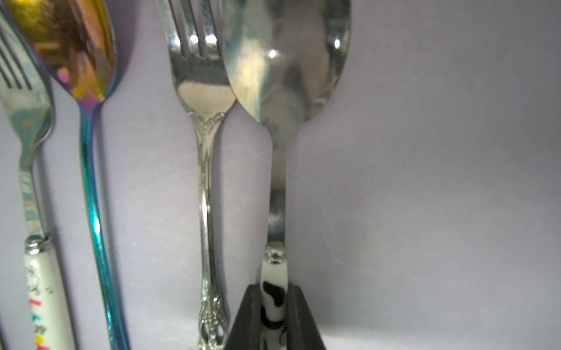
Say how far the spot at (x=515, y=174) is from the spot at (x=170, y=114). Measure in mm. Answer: 132 mm.
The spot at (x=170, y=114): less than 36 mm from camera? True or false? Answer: False.
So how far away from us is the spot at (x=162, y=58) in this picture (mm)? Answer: 79 mm.
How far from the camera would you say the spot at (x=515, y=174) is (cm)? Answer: 8.0 cm.
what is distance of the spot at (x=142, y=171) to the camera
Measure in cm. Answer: 9.0 cm.
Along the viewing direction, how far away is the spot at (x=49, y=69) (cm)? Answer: 7.6 cm.
